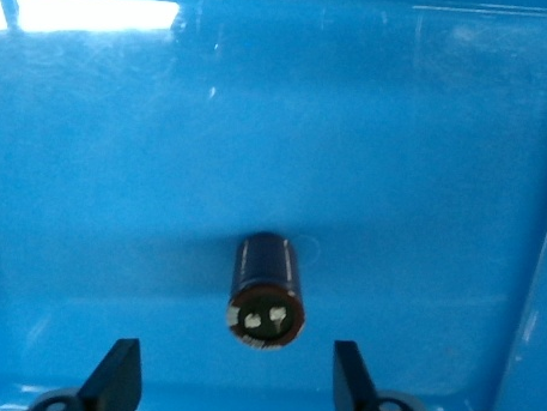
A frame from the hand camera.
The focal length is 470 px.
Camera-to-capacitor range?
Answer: Roughly 17.4 centimeters.
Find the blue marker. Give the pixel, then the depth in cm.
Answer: No blue marker in view.
